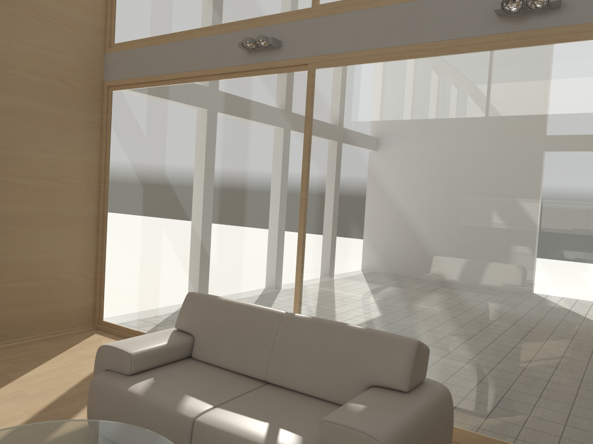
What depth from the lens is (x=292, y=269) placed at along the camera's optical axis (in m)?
4.22

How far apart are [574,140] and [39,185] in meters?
4.63

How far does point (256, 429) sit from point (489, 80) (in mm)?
2543

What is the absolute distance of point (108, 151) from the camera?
5549 mm

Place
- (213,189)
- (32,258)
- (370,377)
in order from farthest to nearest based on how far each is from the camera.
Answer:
(32,258) → (213,189) → (370,377)

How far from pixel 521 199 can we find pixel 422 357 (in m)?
1.20

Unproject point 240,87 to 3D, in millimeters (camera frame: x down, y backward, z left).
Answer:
(-1182, -4510, 491)

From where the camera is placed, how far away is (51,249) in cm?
519

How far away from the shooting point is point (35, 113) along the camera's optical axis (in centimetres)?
496

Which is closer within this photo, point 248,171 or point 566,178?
point 566,178

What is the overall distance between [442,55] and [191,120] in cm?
242

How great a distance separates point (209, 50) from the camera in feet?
15.3

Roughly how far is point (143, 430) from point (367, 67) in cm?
282

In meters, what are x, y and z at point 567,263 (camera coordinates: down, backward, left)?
(0.25, -3.07, -1.62)

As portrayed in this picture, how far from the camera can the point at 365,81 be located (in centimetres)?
381

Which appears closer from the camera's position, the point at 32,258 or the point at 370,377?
the point at 370,377

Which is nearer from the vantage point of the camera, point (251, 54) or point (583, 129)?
point (583, 129)

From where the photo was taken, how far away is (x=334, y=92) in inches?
156

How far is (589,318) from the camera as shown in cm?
301

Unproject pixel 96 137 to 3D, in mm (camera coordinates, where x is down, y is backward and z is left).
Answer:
(-906, -5519, 2150)

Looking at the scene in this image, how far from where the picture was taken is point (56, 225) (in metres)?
5.22

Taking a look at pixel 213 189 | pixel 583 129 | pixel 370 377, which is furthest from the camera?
pixel 213 189

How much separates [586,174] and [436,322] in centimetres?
133
